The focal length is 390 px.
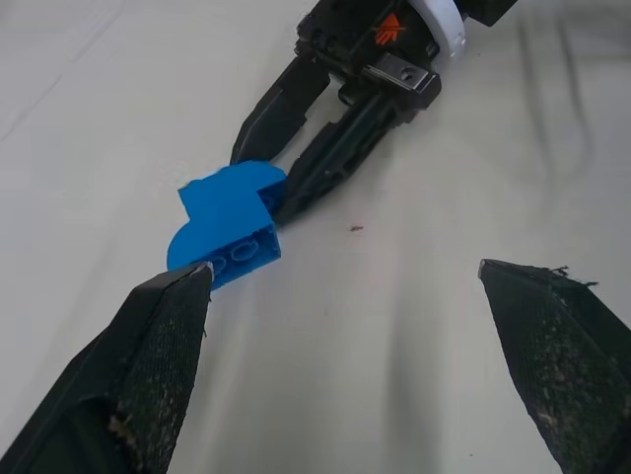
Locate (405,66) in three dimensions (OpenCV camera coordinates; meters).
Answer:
(0.040, -0.076, 0.170)

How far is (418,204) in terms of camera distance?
0.641ft

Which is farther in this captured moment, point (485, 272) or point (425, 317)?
point (425, 317)

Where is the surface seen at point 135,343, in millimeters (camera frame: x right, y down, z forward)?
(-29, 17, 63)

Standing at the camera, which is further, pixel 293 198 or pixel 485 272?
pixel 293 198

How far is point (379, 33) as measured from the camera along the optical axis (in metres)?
0.169

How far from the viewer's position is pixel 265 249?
0.565ft

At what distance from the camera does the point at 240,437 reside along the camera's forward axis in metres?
0.149

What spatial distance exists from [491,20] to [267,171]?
5.70 inches

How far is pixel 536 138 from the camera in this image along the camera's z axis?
0.211 m

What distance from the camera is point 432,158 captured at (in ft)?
0.680

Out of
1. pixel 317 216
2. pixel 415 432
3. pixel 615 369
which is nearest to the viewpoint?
pixel 615 369

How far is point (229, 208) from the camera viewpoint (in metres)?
0.162

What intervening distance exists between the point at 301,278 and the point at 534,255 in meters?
0.108

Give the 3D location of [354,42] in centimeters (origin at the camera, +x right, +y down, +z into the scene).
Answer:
(1.7, -8.6, 17.0)

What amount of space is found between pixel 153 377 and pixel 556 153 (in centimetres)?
22.0

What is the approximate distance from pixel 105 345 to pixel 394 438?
0.120 metres

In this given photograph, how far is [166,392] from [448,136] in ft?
0.635

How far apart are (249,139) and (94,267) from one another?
102 mm

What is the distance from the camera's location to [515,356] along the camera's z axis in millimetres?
88

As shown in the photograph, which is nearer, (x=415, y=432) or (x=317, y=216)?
(x=415, y=432)

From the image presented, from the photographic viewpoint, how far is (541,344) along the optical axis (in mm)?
77

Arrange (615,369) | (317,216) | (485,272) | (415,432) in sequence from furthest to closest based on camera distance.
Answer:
(317,216) > (415,432) > (485,272) > (615,369)
